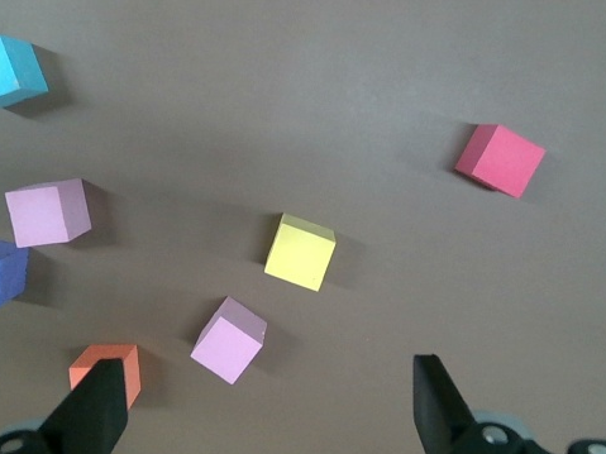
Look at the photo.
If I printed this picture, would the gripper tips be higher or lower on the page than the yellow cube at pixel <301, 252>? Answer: lower
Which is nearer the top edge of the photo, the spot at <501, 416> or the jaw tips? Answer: the jaw tips
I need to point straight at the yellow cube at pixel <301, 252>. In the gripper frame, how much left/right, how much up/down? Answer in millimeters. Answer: 13 millimeters to the right, then 56 millimeters down
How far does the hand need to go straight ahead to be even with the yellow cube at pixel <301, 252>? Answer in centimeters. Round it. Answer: approx. 36 centimeters
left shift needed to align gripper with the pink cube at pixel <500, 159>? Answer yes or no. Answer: no
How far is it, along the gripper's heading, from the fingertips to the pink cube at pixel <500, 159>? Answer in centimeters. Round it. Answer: approx. 35 centimeters
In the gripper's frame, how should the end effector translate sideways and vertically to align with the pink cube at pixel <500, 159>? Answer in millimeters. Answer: 222 millimeters to the right, then 44 millimeters up
